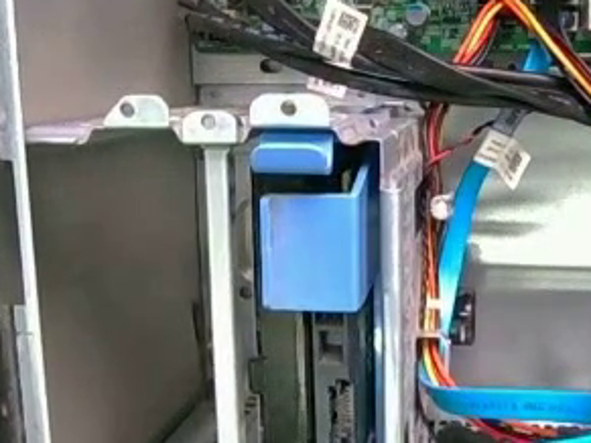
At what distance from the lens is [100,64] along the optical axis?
26.4 centimetres

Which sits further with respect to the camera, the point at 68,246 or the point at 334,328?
the point at 68,246

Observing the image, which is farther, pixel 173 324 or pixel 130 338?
pixel 173 324

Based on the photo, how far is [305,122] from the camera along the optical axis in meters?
0.172

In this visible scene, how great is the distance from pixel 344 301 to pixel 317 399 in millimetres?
27

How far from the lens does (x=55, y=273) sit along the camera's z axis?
0.237 m

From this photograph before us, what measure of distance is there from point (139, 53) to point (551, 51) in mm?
140

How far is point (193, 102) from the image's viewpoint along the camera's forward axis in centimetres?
33.8

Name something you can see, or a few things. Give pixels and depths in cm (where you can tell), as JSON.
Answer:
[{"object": "disk", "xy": [317, 385], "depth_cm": 19.0}, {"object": "drive cage", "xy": [210, 324]}]

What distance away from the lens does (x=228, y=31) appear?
26.5cm

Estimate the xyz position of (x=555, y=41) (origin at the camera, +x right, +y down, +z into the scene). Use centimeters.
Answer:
(8.2, -5.7, 24.5)

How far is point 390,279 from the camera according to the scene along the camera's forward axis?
18.7 cm

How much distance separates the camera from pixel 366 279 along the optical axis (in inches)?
7.35

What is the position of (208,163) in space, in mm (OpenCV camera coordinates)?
(-19, -13, 182)

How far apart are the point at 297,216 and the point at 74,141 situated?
0.054m

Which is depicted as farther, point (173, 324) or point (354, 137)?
point (173, 324)

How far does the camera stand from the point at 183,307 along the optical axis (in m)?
0.330

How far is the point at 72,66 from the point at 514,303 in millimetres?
193
